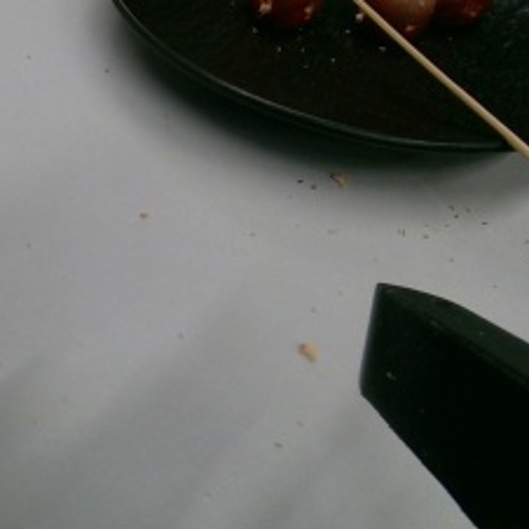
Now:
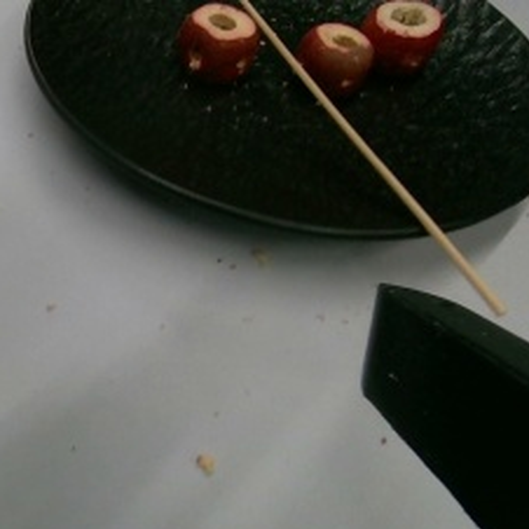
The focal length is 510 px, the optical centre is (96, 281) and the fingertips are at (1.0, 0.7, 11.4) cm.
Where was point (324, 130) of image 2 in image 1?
[389, 71]
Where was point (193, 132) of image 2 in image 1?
[267, 67]
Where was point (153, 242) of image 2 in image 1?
[234, 164]
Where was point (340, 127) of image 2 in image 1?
[414, 59]
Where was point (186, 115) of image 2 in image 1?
[258, 54]
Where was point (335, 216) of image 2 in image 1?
[417, 133]
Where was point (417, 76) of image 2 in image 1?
[474, 27]
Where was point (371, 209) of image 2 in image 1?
[450, 130]
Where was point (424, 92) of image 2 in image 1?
[482, 41]
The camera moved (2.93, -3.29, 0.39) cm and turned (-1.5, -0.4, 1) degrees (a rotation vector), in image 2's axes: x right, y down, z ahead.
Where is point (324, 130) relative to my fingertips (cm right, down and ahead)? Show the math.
Match in image 1: (389, 71)
Lens distortion: small
With the camera's turn undone = (389, 71) rotated by (1.5, 0.4, -1) degrees = (393, 49)
Disparity in y = 49 − 130 = -81 px
Pixels from centre = 49 − 281 = -232 px
Depth = (focal length × move down − pixels from centre × move ahead) / disparity = (510 × (-3.29) − (-232) × 0.39) / (-81) = (-1677.9 − (-90.48)) / (-81) = -1587.42 / (-81) = 19.6 cm
Right of the camera = (x − centre x) × depth / focal length = (324 − 96) × 19.6 / 510 = 8.8 cm
Down from the camera = (y − centre y) × depth / focal length = (130 − 281) × 19.6 / 510 = -5.8 cm
From the fingertips = (right, down, depth) − fingertips = (8.8, -5.8, 19.6) − (1.0, 0.7, 11.4) = (7.8, -6.5, 8.2) cm
Between the fingers? no
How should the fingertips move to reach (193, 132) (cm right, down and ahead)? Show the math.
Match in image 1: (267, 67)
Lens distortion: small
With the camera's turn undone = (267, 67) rotated by (1.5, 0.4, -1) degrees = (269, 48)
Disparity in y = 48 − 132 = -84 px
Pixels from centre = 48 − 281 = -233 px
Depth = (focal length × move down − pixels from centre × move ahead) / disparity = (510 × (-3.29) − (-233) × 0.39) / (-84) = (-1677.9 − (-90.87)) / (-84) = -1587.03 / (-84) = 18.9 cm
Right of the camera = (x − centre x) × depth / focal length = (193 − 96) × 18.9 / 510 = 3.6 cm
Down from the camera = (y − centre y) × depth / focal length = (132 − 281) × 18.9 / 510 = -5.5 cm
From the fingertips = (right, down, depth) − fingertips = (3.6, -5.5, 18.9) − (1.0, 0.7, 11.4) = (2.6, -6.2, 7.5) cm
Between the fingers? no
